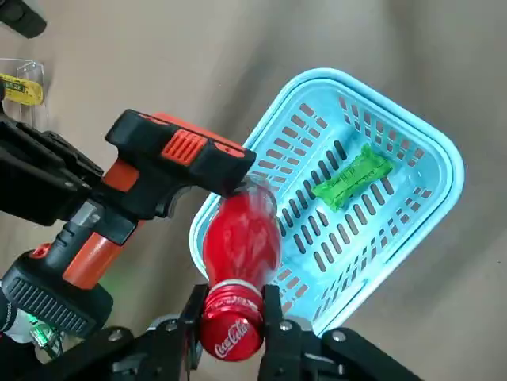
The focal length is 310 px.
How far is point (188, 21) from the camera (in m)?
0.67
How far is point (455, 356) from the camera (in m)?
0.46
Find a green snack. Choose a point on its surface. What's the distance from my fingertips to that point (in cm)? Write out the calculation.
Where the fingertips would meet: at (237, 299), depth ≈ 15.6 cm
Green snack: at (368, 167), depth ≈ 46.9 cm
Ahead = object depth - fingertip depth = 46.9 - 15.6 = 31.3 cm
Right of the fingertips ≈ 18.4 cm
Down from the fingertips ≈ -9.3 cm
Total distance = √(ahead² + right² + down²) = √(31.3² + 18.4² + (-9.3)²) = 37.5 cm
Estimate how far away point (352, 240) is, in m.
0.52
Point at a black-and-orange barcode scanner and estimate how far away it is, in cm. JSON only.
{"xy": [168, 155], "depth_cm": 20.9}
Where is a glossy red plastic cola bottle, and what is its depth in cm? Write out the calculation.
Position in the image: (242, 240)
Edges: (206, 268), (275, 270)
Span in the image = √((275 - 206)² + (270 - 268)²) = 69 px
True span ≈ 3.8 cm
Distance = focal length × true span / span in the image = 310 × 3.8 / 69 = 17.1 cm
